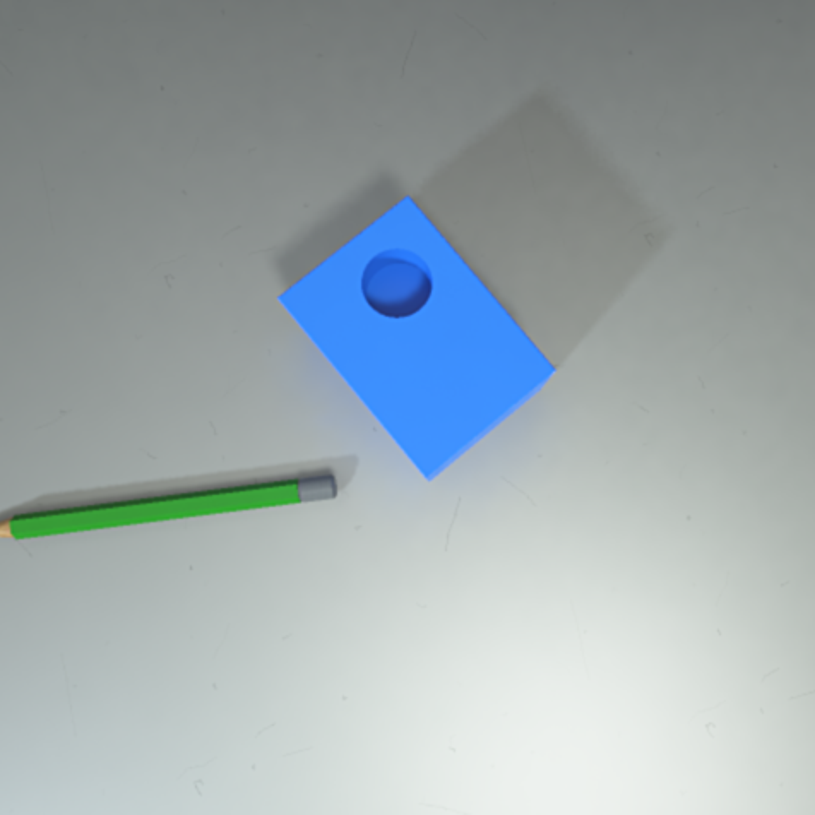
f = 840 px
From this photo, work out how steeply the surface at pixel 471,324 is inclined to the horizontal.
0 deg

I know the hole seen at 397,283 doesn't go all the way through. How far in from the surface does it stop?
17 millimeters

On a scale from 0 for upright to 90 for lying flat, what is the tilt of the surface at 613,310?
90 deg

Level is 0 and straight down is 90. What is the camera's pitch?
83 deg

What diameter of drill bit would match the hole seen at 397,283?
23 millimeters

